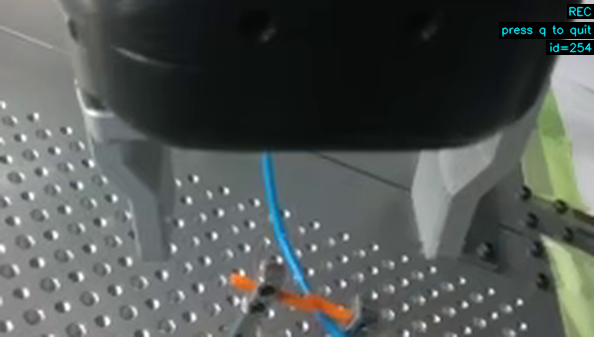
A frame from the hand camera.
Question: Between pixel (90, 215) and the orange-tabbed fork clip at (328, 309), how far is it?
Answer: 23.3 cm.

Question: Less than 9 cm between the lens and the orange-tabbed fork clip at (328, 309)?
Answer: No.

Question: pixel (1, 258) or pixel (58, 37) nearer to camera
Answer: Pixel (1, 258).

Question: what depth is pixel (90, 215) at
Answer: 38.5 cm.

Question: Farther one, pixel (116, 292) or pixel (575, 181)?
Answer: Pixel (575, 181).

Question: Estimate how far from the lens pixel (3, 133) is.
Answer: 40.3 cm.

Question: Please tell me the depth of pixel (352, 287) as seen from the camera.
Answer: 42.3 cm.

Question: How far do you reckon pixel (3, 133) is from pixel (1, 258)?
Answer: 9.0 cm.

